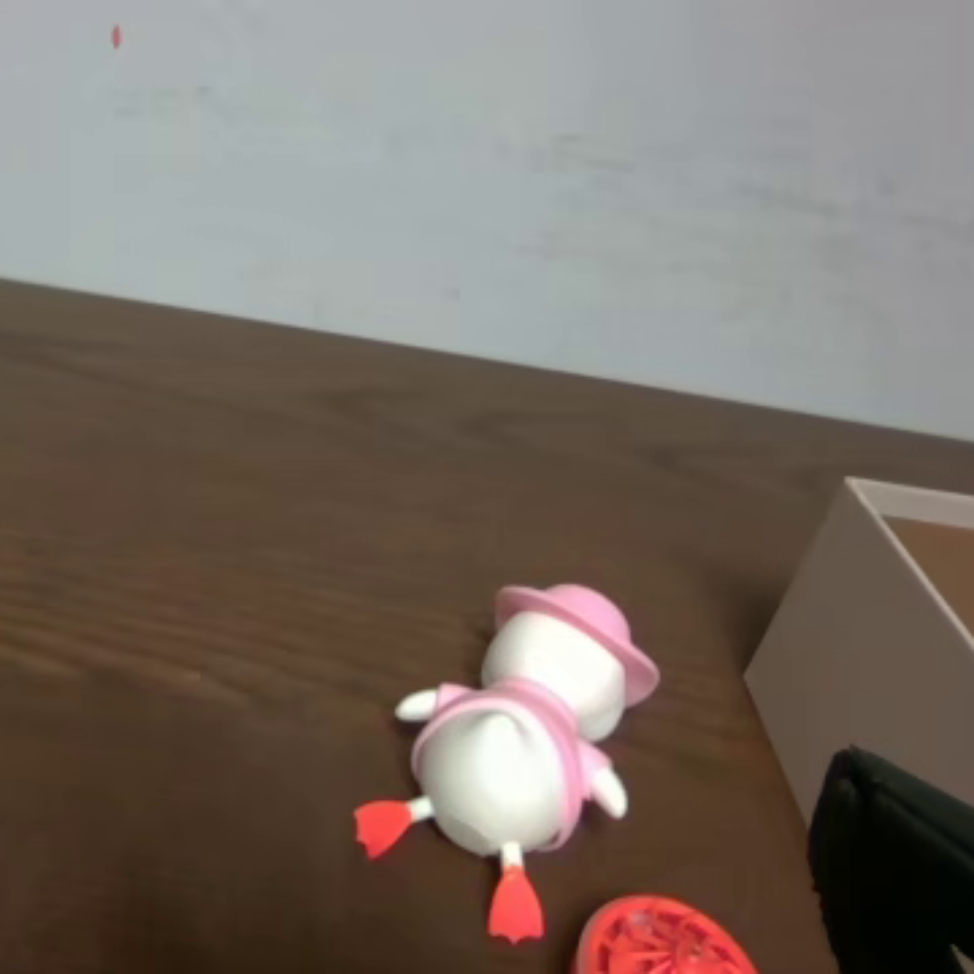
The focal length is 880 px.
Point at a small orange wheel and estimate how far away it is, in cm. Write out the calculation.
Pixel: (653, 934)
Edges: (583, 934), (729, 934)
Size in pixels = 729 - 583 = 146 px
Actual size: about 4.2 cm
Depth = focal length * actual size / size in pixels = 880 * 4.2 / 146 = 25.3 cm
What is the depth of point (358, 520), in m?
0.431
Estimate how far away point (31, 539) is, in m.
0.382
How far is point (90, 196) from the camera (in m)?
0.574
